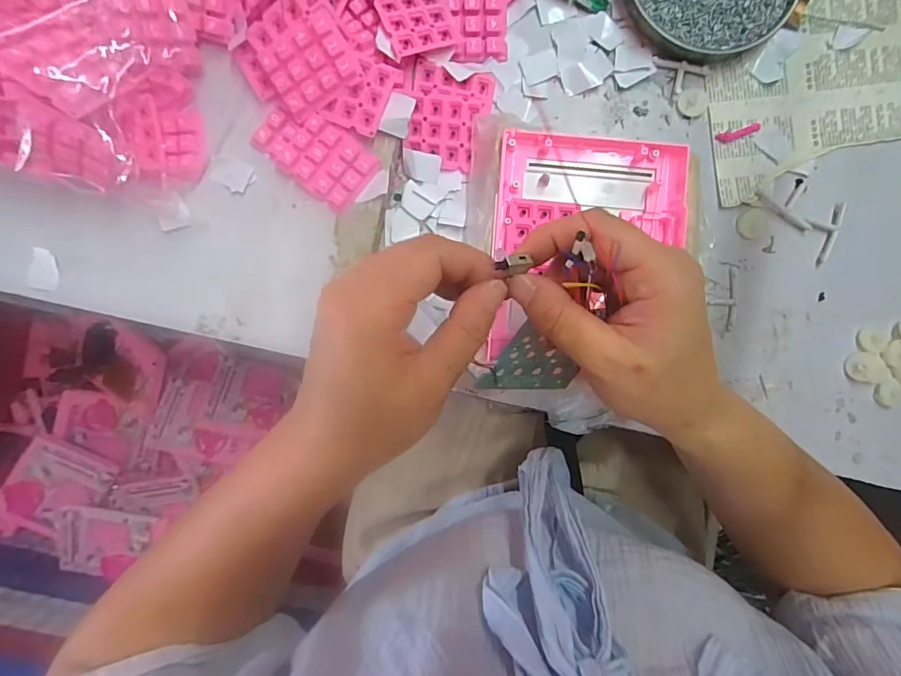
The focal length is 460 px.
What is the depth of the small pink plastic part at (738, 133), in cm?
36.8
